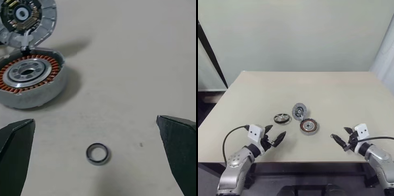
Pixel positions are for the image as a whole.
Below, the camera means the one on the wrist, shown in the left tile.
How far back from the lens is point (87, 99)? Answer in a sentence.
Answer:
In camera coordinates, point (87, 99) has a depth of 8.1in.
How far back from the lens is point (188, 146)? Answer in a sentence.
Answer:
In camera coordinates, point (188, 146) has a depth of 3.2in.
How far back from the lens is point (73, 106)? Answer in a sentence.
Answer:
In camera coordinates, point (73, 106) has a depth of 7.9in.
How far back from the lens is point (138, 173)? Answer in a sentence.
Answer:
In camera coordinates, point (138, 173) has a depth of 5.8in.
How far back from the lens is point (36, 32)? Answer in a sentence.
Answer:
In camera coordinates, point (36, 32) has a depth of 9.4in.
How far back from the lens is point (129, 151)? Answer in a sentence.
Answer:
In camera coordinates, point (129, 151) has a depth of 6.4in.
